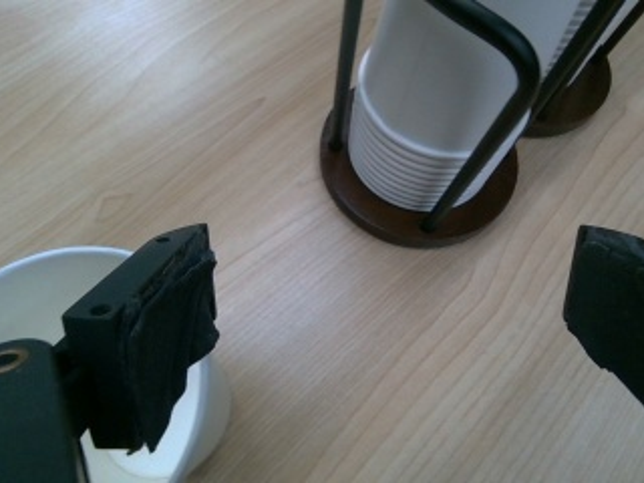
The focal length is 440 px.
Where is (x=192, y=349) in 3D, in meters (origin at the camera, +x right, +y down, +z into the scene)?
(-0.026, 0.021, 0.088)

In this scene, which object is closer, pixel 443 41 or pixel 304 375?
pixel 443 41

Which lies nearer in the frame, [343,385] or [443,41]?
[443,41]

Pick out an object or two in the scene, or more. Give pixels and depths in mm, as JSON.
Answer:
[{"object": "single paper cup", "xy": [51, 302], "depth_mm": 130}]

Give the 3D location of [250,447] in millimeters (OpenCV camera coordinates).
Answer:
(-30, 87, 185)

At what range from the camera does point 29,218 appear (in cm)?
22.5

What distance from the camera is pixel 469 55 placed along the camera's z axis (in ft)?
0.445

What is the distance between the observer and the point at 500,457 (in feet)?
0.602

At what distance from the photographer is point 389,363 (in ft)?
0.653

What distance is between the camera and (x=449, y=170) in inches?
7.11

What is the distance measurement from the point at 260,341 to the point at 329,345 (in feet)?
0.103

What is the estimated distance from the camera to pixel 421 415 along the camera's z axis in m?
0.190

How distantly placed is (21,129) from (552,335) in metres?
0.298

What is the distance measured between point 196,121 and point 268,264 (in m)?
0.097

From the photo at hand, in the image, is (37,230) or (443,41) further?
(37,230)

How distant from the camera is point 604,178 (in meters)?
0.241

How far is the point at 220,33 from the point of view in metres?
0.278

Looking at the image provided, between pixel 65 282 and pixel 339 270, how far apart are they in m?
0.121
